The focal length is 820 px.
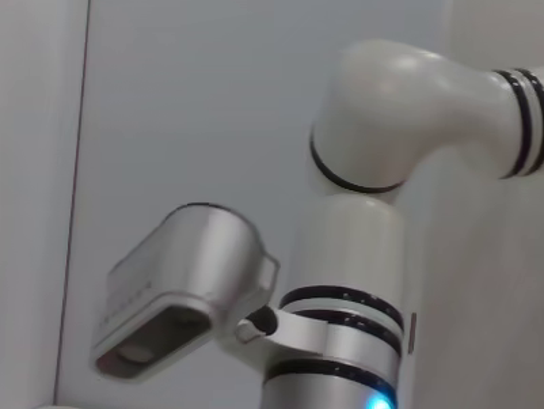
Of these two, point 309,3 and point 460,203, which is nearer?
point 309,3

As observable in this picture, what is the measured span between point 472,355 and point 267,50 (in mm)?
1025

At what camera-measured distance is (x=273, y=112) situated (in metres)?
0.87

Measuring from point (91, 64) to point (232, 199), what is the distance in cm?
21.3

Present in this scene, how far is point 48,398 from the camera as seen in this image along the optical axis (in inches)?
35.98

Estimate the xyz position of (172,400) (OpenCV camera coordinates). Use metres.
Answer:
(-0.108, 0.213, 0.899)

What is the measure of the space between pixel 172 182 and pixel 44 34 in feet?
0.65

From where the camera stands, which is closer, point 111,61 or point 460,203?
point 111,61

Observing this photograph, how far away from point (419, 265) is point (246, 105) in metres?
0.25

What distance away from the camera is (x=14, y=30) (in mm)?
779

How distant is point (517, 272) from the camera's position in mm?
1671

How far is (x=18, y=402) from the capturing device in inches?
33.62

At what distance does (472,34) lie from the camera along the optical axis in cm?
166.4

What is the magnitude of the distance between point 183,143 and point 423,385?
100.1cm

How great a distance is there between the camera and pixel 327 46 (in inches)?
33.73

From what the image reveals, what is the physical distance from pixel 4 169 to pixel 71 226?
140 mm

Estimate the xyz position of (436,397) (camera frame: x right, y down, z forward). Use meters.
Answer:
(0.334, 0.393, 1.690)

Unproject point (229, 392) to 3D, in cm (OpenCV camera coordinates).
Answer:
(-4.5, 20.1, 88.7)

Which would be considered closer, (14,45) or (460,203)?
(14,45)

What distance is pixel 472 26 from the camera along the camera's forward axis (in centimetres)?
166.4

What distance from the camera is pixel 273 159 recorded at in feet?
2.86
